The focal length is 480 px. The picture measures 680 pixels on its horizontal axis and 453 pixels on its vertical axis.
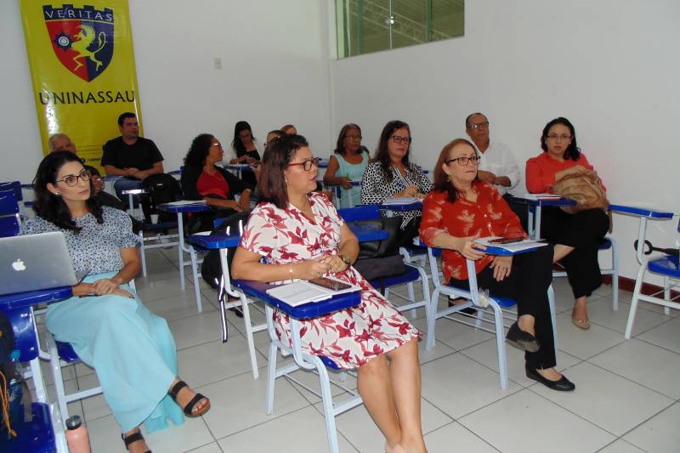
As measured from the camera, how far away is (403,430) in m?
1.63

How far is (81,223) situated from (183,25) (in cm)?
435

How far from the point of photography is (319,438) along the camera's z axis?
1.96 meters

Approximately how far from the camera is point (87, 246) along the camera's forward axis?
2.12 metres

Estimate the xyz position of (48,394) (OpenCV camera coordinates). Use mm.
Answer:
(-1448, 837, 2385)

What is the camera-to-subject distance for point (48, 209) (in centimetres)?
208

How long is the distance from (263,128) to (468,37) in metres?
2.98

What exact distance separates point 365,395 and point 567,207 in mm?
2185

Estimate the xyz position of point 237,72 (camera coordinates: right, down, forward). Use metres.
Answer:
(-1.31, -1.97, 6.12)

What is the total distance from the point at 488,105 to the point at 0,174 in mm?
4999

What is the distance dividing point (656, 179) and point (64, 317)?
11.8 feet

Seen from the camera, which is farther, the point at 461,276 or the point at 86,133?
the point at 86,133

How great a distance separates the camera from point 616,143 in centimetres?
346

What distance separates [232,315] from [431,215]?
1601 mm

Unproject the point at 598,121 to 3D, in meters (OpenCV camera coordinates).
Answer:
(1.91, -0.78, 3.54)

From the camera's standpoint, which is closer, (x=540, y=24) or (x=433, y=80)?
(x=540, y=24)

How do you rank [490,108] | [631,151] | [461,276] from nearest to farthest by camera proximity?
1. [461,276]
2. [631,151]
3. [490,108]

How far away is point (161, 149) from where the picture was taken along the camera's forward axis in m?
5.73

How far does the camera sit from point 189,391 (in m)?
1.86

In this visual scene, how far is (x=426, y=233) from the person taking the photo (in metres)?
2.41

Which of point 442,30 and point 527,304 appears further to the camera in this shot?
point 442,30

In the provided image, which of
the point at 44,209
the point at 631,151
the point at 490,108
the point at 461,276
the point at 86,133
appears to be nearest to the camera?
the point at 44,209

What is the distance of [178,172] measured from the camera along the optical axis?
5094 millimetres
